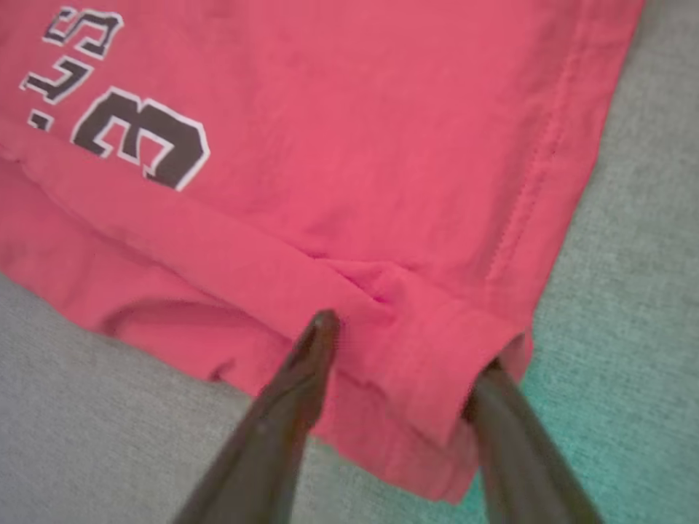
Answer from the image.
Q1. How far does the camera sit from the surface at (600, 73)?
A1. 4.2 inches.

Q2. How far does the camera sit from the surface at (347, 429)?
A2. 4.4 inches.

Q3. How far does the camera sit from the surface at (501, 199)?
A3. 4.2 inches.

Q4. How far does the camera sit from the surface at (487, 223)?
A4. 4.2 inches.

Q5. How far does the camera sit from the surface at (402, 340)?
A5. 3.9 inches.

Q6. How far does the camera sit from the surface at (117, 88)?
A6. 7.1 inches.

